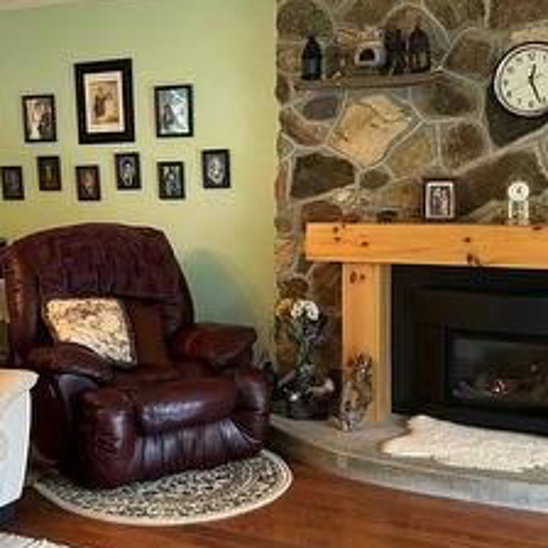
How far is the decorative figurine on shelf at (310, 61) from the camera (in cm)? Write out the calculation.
Opposite edges: (312, 34), (312, 81)
Actual size ≈ 24.4 cm
Size in pixels = 81 - 34 = 47 px
Focal length ≈ 890 px
Depth = focal length * actual size / size in pixels = 890 * 24.4 / 47 = 462.0 cm
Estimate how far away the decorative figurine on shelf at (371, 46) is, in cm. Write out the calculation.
Opposite edges: (369, 27), (369, 71)
Actual size ≈ 22.4 cm
Size in pixels = 71 - 27 = 44 px
Depth = focal length * actual size / size in pixels = 890 * 22.4 / 44 = 453.1 cm
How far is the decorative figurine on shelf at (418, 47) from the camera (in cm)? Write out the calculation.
Opposite edges: (418, 21), (421, 72)
Actual size ≈ 24.9 cm
Size in pixels = sqrt((421 - 418)^2 + (72 - 21)^2) = 51 px
Depth = focal length * actual size / size in pixels = 890 * 24.9 / 51 = 434.5 cm
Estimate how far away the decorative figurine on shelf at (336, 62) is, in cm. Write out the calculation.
Opposite edges: (335, 40), (335, 79)
Actual size ≈ 20.2 cm
Size in pixels = 79 - 40 = 39 px
Depth = focal length * actual size / size in pixels = 890 * 20.2 / 39 = 461.0 cm
